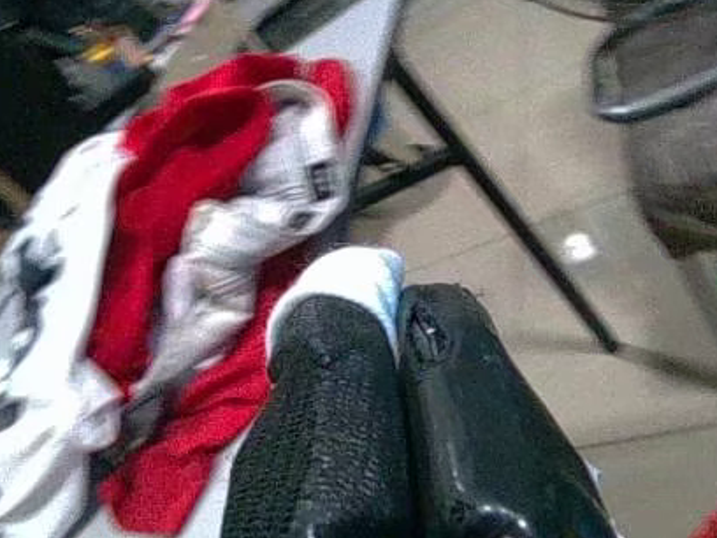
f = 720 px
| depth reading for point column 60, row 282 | 516 mm. |
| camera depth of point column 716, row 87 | 830 mm. |
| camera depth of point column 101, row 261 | 507 mm. |
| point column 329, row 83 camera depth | 680 mm. |
